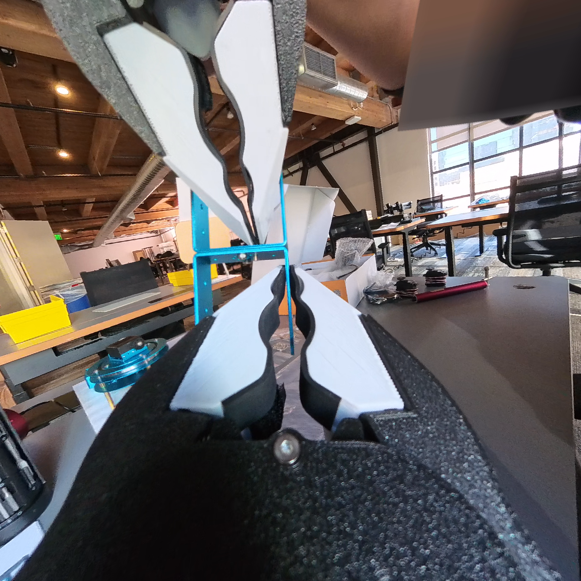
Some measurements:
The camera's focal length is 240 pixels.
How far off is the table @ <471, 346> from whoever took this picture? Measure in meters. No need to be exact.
About 0.4 meters from the camera.

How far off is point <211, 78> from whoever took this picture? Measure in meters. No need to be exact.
About 2.6 meters from the camera.

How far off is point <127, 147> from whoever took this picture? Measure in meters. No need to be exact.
About 4.8 meters from the camera.

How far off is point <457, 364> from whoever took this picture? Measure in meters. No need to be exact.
About 0.3 meters from the camera.

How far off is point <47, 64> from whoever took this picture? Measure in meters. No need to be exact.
About 2.9 meters from the camera.

